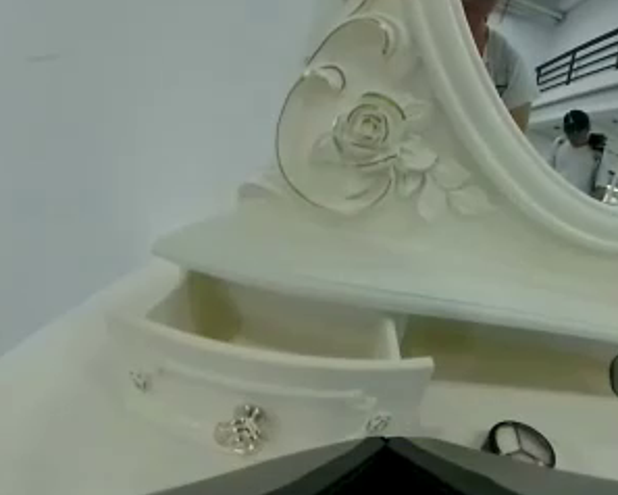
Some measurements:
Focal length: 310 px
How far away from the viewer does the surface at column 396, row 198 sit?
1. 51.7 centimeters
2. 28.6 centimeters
2
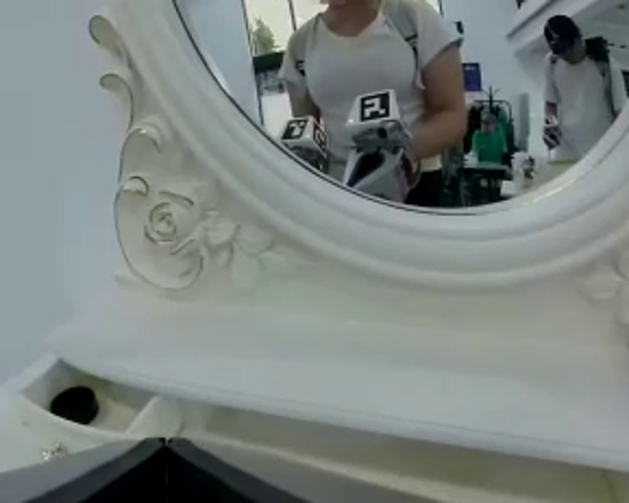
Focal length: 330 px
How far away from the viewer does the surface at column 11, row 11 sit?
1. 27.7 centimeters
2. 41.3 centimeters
1
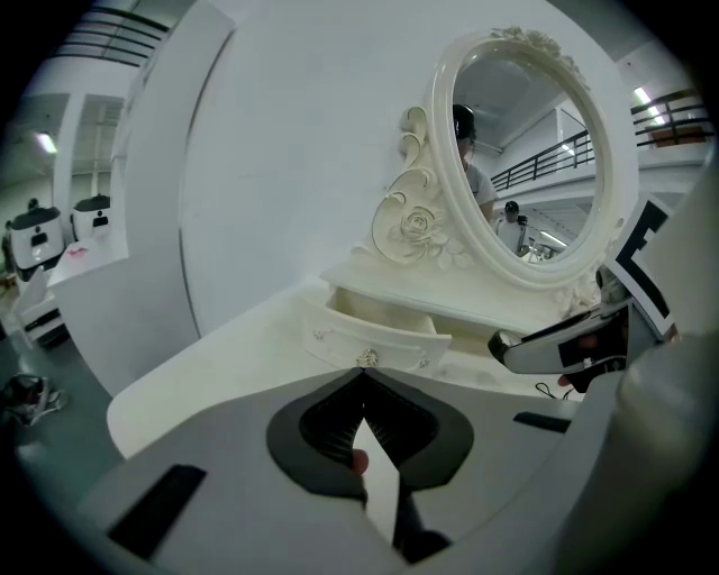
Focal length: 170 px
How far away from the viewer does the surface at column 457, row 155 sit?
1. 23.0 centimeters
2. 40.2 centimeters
1
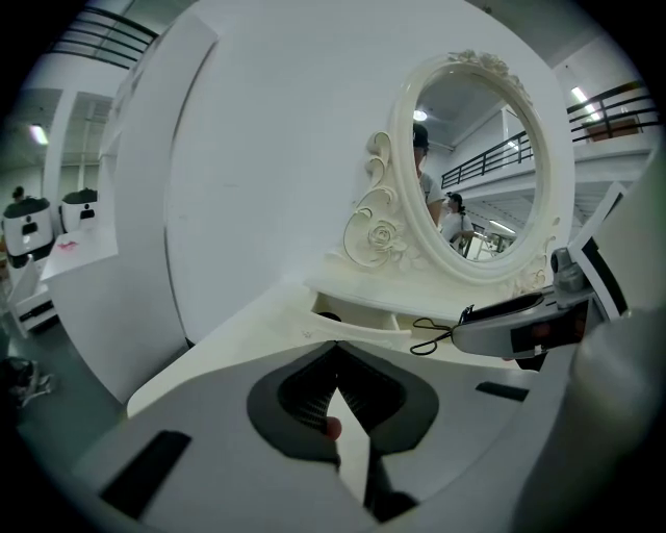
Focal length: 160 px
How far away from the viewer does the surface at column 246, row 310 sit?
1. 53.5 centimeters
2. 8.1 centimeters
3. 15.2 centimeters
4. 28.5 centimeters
4
